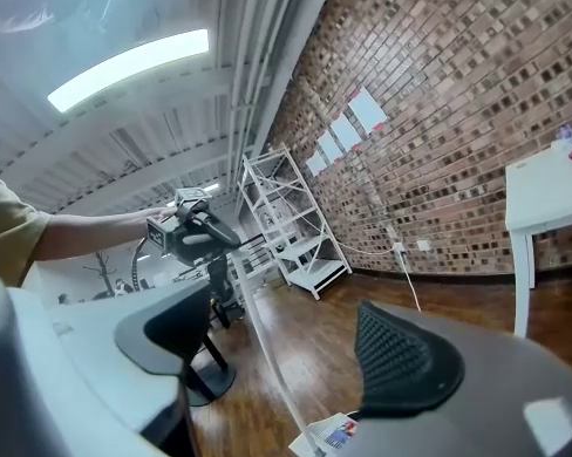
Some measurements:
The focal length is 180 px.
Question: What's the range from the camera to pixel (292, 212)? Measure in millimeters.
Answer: 3049

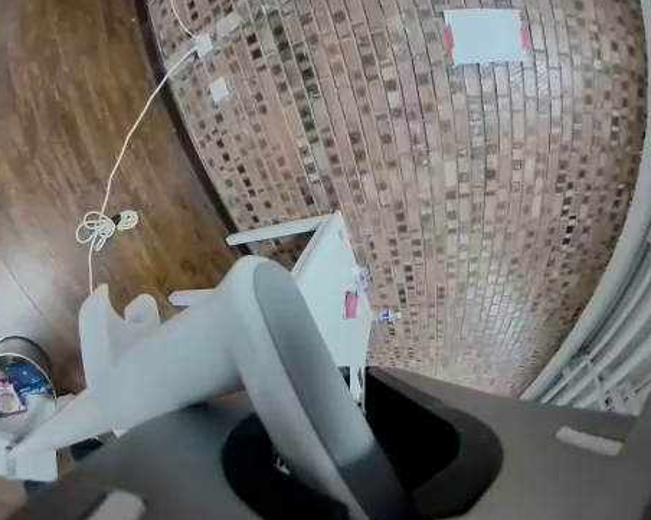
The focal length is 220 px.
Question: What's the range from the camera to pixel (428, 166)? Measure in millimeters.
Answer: 805

